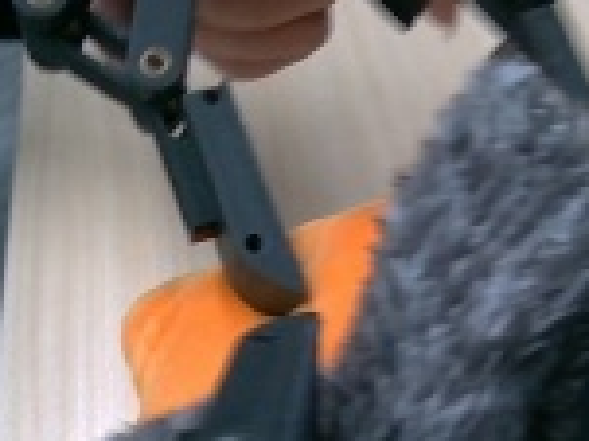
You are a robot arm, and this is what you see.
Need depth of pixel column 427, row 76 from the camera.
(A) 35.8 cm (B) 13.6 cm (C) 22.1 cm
(A)
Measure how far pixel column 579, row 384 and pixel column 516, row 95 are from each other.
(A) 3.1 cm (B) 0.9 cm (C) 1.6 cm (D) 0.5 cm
(A)
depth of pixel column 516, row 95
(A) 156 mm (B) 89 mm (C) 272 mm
(B)
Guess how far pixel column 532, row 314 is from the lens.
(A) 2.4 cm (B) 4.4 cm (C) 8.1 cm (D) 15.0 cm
(C)
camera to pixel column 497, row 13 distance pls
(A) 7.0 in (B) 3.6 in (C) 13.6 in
(A)
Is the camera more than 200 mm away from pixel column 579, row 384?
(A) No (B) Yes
(A)
